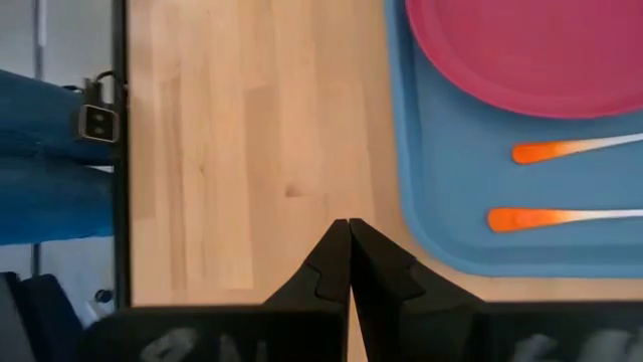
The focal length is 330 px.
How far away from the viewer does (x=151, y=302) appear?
1.363ft

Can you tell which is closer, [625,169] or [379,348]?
[379,348]

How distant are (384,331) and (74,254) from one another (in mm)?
1961

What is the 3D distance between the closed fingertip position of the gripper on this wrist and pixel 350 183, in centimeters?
21.8

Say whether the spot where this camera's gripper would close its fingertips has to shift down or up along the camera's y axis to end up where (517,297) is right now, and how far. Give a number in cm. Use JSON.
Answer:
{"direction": "down", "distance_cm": 7.5}

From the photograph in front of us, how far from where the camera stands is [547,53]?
25.8 cm

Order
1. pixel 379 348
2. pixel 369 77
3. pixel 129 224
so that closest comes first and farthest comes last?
pixel 379 348 → pixel 369 77 → pixel 129 224

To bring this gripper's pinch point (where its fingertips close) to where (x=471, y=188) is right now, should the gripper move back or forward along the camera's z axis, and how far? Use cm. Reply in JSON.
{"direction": "forward", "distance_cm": 17.1}

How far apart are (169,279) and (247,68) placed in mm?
276

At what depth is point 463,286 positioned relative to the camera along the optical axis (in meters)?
0.276

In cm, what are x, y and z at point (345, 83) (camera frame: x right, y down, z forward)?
(2.7, -10.1, 33.7)

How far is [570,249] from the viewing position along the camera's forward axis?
0.249 metres

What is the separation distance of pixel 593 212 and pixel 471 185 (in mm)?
87

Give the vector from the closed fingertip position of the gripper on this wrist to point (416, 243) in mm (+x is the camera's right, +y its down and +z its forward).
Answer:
(78, 38, 186)

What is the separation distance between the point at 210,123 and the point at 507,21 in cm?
32.3

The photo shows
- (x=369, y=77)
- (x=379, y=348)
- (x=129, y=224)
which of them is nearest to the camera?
(x=379, y=348)

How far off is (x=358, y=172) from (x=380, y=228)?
0.059 meters

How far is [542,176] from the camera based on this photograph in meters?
0.262

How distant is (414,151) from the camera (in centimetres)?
29.2

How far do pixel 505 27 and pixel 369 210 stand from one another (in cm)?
19.7

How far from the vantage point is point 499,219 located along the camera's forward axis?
0.268 meters

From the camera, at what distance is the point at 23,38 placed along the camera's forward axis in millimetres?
2037

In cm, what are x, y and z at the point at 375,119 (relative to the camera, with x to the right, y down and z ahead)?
(5.6, -6.2, 32.2)

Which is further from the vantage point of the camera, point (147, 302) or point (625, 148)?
point (147, 302)

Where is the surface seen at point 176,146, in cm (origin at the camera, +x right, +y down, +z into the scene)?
(-18.2, -4.5, 41.4)

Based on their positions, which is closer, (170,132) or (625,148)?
(625,148)

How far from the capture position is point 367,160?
1.053 ft
